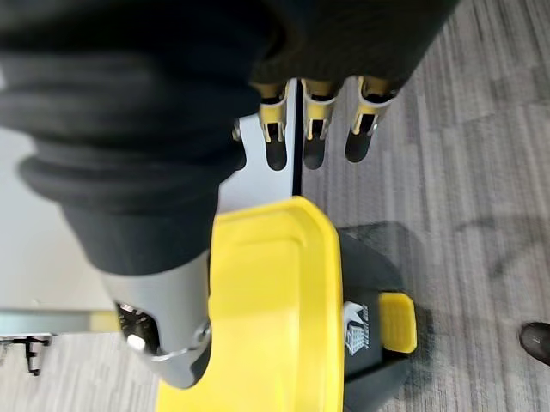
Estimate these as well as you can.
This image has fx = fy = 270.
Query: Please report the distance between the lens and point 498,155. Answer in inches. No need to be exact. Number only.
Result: 22
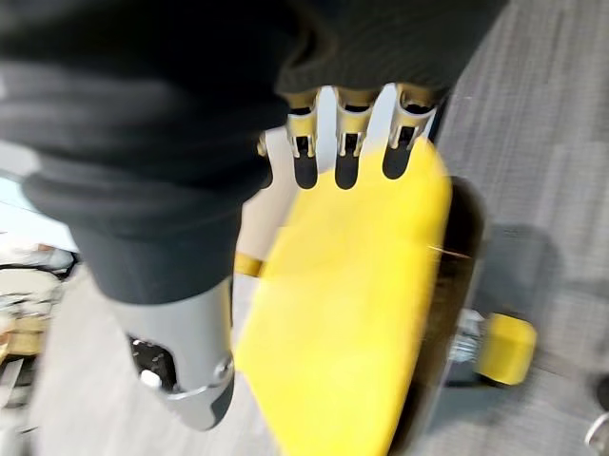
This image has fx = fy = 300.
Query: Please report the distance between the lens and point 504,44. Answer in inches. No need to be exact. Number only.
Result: 28
